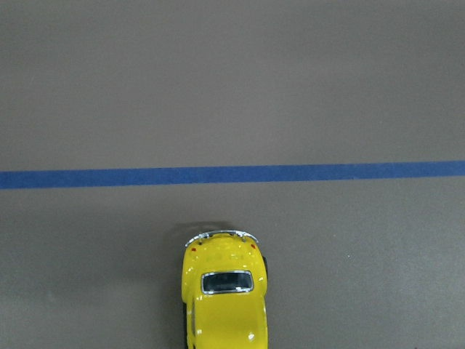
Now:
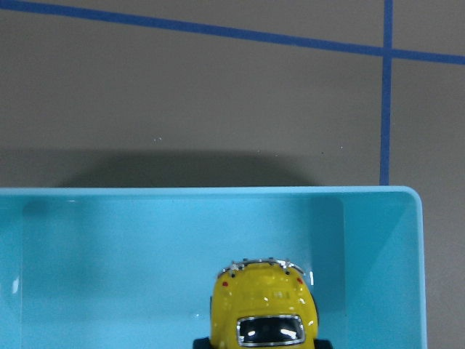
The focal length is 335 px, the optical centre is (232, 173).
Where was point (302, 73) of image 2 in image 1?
[372, 224]
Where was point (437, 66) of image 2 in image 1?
out of view
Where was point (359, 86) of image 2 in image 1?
[462, 231]
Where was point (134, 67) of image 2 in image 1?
[100, 260]
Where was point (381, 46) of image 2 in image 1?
out of view
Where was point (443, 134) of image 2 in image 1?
out of view
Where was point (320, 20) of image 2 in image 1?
[391, 132]
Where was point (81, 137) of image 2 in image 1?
out of view
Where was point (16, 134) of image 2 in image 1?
out of view
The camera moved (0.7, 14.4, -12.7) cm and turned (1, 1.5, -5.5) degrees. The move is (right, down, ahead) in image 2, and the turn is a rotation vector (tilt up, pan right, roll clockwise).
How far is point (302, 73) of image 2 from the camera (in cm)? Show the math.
Match in image 1: (372, 224)
Lens distortion: small
Corrected for the turn = (372, 224) rotated by (-1, -1.5, 5.5) degrees = (356, 242)
Shift in y = 242 − 73 = 169 px
Pixels from centre = 242 − 173 = 69 px
Depth = (focal length × move down − pixels from centre × move ahead) ÷ shift = (335 × 14.4 − 69 × (-12.7)) ÷ 169 = (4824 − (-876.3)) ÷ 169 = 5700.3 ÷ 169 = 33.7 cm
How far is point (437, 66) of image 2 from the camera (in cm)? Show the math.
Match in image 1: out of view, so can't triangulate
Depth ≈ 36.1 cm
